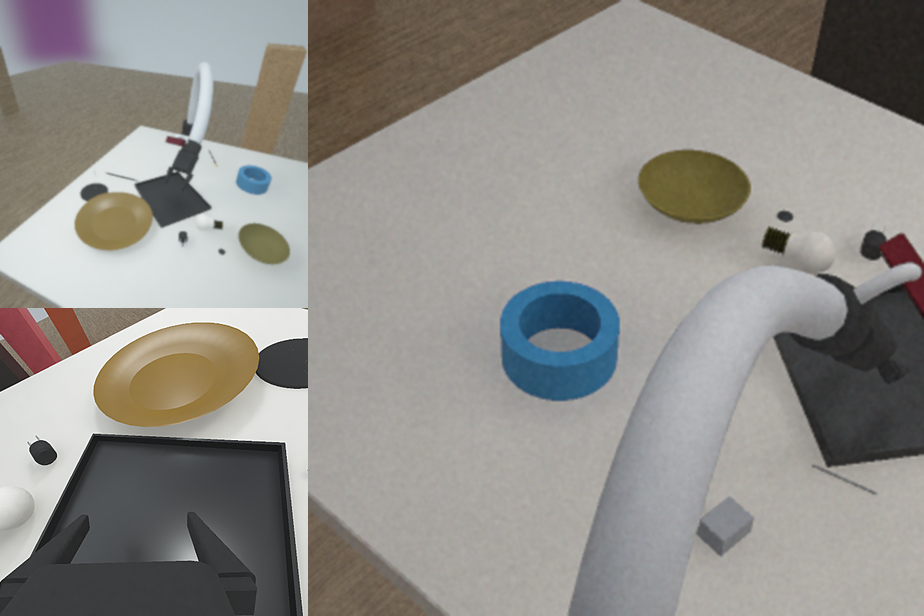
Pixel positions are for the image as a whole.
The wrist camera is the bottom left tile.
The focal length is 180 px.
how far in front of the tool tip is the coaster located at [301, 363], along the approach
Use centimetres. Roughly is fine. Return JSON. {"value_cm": 12}
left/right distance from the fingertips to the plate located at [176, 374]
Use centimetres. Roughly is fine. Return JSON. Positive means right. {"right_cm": 4}
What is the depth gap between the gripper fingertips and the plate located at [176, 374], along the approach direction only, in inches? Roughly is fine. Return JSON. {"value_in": 7}
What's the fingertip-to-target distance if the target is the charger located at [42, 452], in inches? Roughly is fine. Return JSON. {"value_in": 6}
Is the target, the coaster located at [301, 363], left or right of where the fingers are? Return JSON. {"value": "right"}
